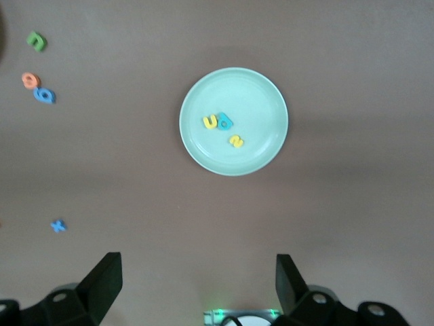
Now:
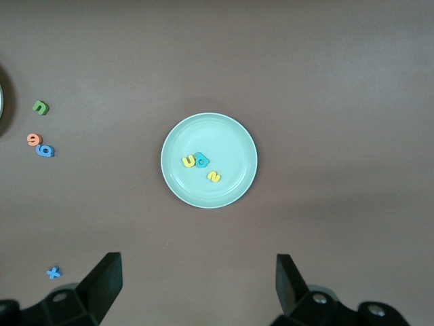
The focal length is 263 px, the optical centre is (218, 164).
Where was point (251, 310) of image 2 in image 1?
[257, 274]
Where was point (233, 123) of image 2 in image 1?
[266, 83]
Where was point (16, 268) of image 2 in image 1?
[18, 218]
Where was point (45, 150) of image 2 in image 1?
[44, 94]
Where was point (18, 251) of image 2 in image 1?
[19, 202]
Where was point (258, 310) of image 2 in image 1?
[264, 274]
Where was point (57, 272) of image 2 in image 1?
[62, 225]
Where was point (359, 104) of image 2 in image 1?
[410, 74]
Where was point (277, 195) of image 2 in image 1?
[301, 167]
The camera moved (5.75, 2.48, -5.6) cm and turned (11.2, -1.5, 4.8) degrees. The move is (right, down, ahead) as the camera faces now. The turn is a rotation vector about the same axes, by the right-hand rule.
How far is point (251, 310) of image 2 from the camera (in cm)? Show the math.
Same point in image 1: (257, 274)
Lens distortion: small
Corrected for the turn = (257, 274) rotated by (-11.2, 1.5, -4.8) degrees = (281, 337)
Parallax in x = 281 - 251 = 30 px
Pixels from centre = 281 - 218 = 63 px
Depth = (focal length * move right - pixels from centre * move ahead) / parallax = (263 * 5.75 - 63 * (-5.6)) / 30 = (1512.25 - (-352.8)) / 30 = 1865.05 / 30 = 62.2 cm
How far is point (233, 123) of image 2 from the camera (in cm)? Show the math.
Same point in image 1: (266, 83)
Lens distortion: small
Corrected for the turn = (266, 83) rotated by (-11.2, 1.5, -4.8) degrees = (266, 133)
Parallax in x = 266 - 233 = 33 px
Pixels from centre = 266 - 218 = 48 px
Depth = (focal length * move right - pixels from centre * move ahead) / parallax = (263 * 5.75 - 48 * (-5.6)) / 33 = (1512.25 - (-268.8)) / 33 = 1781.05 / 33 = 54.0 cm
